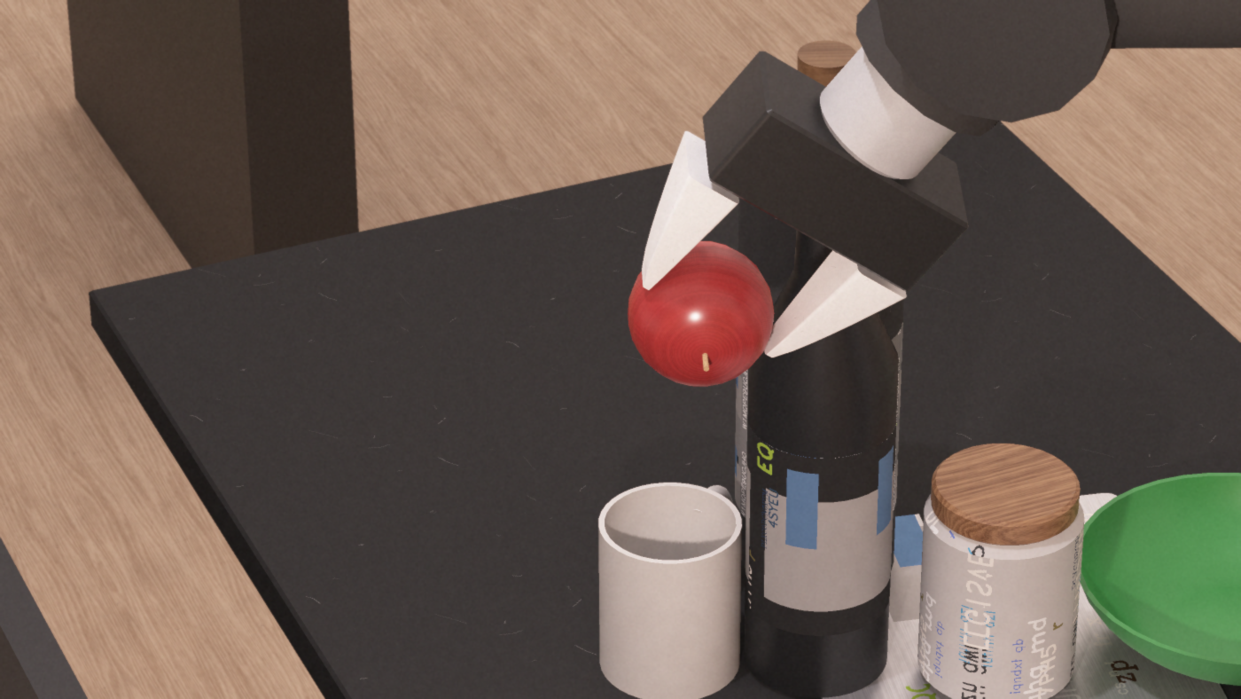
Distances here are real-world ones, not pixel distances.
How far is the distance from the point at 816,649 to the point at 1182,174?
2328 mm

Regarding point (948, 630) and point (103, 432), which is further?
point (103, 432)

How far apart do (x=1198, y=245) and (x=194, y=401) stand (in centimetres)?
204.3

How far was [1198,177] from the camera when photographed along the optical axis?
4.32 metres

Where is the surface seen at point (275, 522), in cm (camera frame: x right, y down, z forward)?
(-19.3, 9.7, 223.7)

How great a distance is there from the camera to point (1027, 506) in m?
2.03

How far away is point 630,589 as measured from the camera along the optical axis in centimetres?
206.4

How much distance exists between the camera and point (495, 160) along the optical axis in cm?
435.6

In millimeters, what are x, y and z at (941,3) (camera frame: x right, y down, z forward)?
(136, -146, 1698)

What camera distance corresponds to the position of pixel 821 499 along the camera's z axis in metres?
2.03

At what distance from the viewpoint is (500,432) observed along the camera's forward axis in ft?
7.59

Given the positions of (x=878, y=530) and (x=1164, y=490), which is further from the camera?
(x=1164, y=490)

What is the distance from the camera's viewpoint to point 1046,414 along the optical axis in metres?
2.33

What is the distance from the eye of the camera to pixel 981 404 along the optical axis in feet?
7.67

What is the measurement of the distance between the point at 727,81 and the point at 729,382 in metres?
2.17

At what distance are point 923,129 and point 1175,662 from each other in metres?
0.43

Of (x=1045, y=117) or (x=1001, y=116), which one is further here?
(x=1045, y=117)
